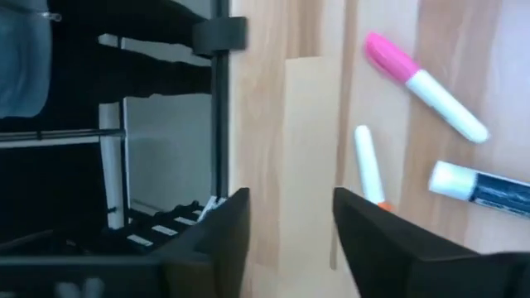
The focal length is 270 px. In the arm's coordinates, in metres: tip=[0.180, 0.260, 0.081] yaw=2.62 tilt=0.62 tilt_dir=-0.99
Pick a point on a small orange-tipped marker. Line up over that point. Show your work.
Small orange-tipped marker: pixel (369, 165)
Where the gripper would land: (351, 166)
Offset right in the picture ≈ 0.012 m
Offset up in the picture ≈ 0.001 m
Picture right, in the arm's axes = (cos(yaw), sin(yaw)) = (cos(2.62), sin(2.62)) = (-0.867, 0.498)
Picture up, in the arm's axes = (-sin(yaw), cos(yaw)) = (-0.498, -0.867)
Move = offset right × picture right + offset up × picture up = 0.012 × (-0.867, 0.498) + 0.001 × (-0.498, -0.867) = (-0.011, 0.005) m
Target = tip + move = (0.180, 0.260) + (-0.011, 0.005) = (0.169, 0.265) m
Distance to move = √((-0.011)² + 0.005²) = 0.012 m
Lined up before the move (within 0.02 m)? 0.012 < 0.02, so yes
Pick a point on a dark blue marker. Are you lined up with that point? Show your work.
Dark blue marker: pixel (485, 189)
Where the gripper would land: (351, 166)
Offset right in the picture ≈ 0.072 m
Offset up in the picture ≈ -0.005 m
Picture right, in the arm's axes = (cos(yaw), sin(yaw)) = (cos(2.62), sin(2.62)) = (-0.867, 0.498)
Picture up, in the arm's axes = (-sin(yaw), cos(yaw)) = (-0.498, -0.867)
Move = offset right × picture right + offset up × picture up = 0.072 × (-0.867, 0.498) + (-0.005) × (-0.498, -0.867) = (-0.060, 0.040) m
Target = tip + move = (0.180, 0.260) + (-0.060, 0.040) = (0.120, 0.300) m
Distance to move = √((-0.060)² + 0.040²) = 0.072 m
Lined up (within 0.02 m)? 0.072 ≥ 0.02, so no
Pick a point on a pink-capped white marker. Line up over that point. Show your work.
Pink-capped white marker: pixel (426, 87)
Where the gripper would land: (351, 166)
Offset right in the picture ≈ 0.043 m
Offset up in the picture ≈ 0.050 m
Picture right, in the arm's axes = (cos(yaw), sin(yaw)) = (cos(2.62), sin(2.62)) = (-0.867, 0.498)
Picture up, in the arm's axes = (-sin(yaw), cos(yaw)) = (-0.498, -0.867)
Move = offset right × picture right + offset up × picture up = 0.043 × (-0.867, 0.498) + 0.050 × (-0.498, -0.867) = (-0.062, -0.022) m
Target = tip + move = (0.180, 0.260) + (-0.062, -0.022) = (0.118, 0.238) m
Distance to move = √((-0.062)² + (-0.022)²) = 0.066 m
Lined up before the move (within 0.02 m)? 0.066 ≥ 0.02, so no
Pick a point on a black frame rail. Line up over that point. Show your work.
Black frame rail: pixel (220, 124)
Where the gripper would land: (351, 166)
Offset right in the picture ≈ -0.115 m
Offset up in the picture ≈ 0.028 m
Picture right, in the arm's axes = (cos(yaw), sin(yaw)) = (cos(2.62), sin(2.62)) = (-0.867, 0.498)
Picture up, in the arm's axes = (-sin(yaw), cos(yaw)) = (-0.498, -0.867)
Move = offset right × picture right + offset up × picture up = -0.115 × (-0.867, 0.498) + 0.028 × (-0.498, -0.867) = (0.086, -0.082) m
Target = tip + move = (0.180, 0.260) + (0.086, -0.082) = (0.266, 0.178) m
Distance to move = √(0.086² + (-0.082)²) = 0.119 m
Lined up before the move (within 0.02 m)? 0.119 ≥ 0.02, so no
